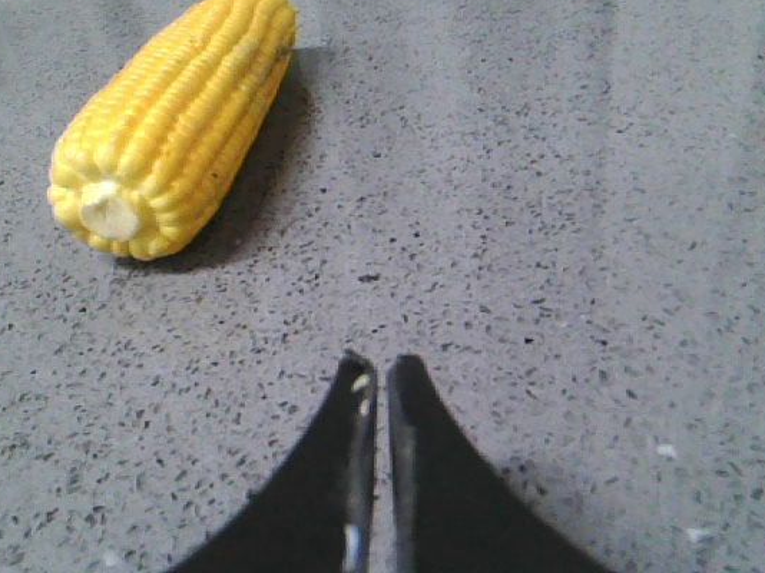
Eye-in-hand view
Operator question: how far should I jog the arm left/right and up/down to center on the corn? left by 6 centimetres / up by 2 centimetres
